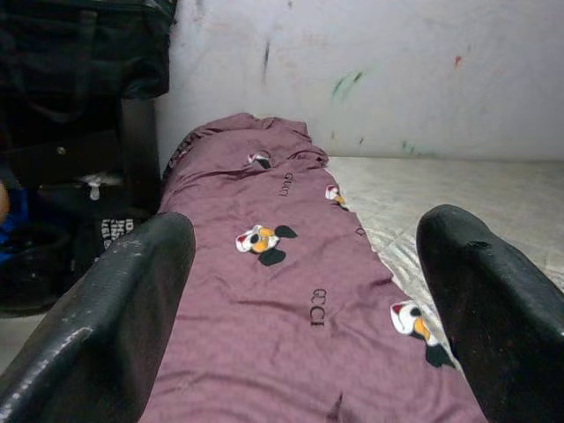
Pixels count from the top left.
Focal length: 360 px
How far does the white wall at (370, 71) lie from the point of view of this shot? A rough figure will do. 1295 mm
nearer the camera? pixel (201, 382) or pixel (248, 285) Pixel (201, 382)
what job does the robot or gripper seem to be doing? it might be about to handle or straighten the patterned cloth, but the photo doesn't make the task certain.
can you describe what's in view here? a mauve cloth with cartoon dog faces and lettering on it is spread over a pale, shiny surface. behind it is a whitish wall with some coloured marks, and on the left there are dark items including a black bag. two black gripper fingers show at the sides.
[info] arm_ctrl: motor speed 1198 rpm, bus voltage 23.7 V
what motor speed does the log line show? the log shows a motor speed of 1198 rpm.
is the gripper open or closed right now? open
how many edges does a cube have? 12 edges
